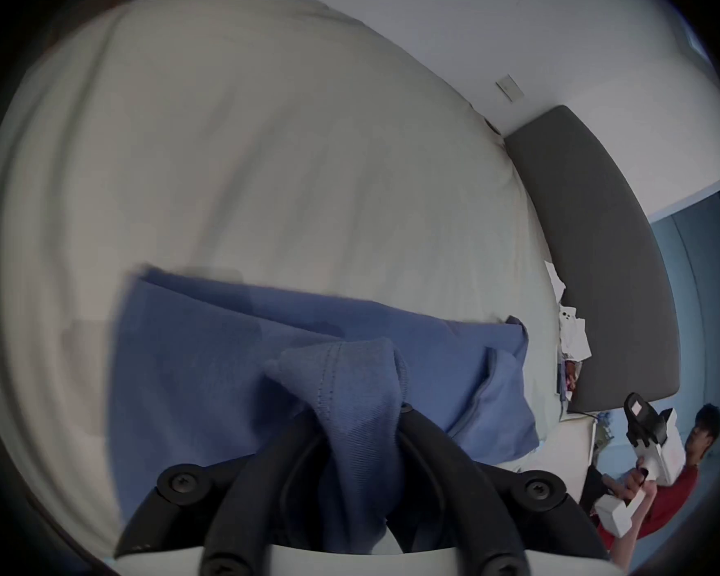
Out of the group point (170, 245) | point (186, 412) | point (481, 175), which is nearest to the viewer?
point (186, 412)

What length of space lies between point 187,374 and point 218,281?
6.1cm

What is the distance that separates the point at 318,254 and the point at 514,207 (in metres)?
0.682

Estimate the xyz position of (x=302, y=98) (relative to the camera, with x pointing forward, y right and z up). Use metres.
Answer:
(0.226, -0.074, 0.241)

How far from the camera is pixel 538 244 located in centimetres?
66.5

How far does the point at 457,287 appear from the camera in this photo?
275 millimetres

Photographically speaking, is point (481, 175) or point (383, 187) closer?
point (383, 187)

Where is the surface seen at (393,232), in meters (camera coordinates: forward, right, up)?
(0.236, 0.034, 0.058)

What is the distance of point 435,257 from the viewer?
0.266 metres

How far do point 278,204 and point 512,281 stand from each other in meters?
0.434

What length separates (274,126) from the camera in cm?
19.1

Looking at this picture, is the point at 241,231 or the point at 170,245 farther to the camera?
the point at 241,231

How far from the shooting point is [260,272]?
0.152 m

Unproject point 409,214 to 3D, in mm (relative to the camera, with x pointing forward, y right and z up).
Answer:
(261, 57, 87)

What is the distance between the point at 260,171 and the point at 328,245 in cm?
8.9

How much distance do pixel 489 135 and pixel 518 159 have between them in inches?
11.80

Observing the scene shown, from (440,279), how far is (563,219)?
95.6 cm

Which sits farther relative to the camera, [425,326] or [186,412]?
[425,326]

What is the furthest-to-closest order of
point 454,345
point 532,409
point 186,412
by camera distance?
point 532,409 > point 454,345 > point 186,412

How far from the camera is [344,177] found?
22.2 centimetres

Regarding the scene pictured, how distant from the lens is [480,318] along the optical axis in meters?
0.289

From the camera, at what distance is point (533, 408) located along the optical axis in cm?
35.3

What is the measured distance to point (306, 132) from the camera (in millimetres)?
212
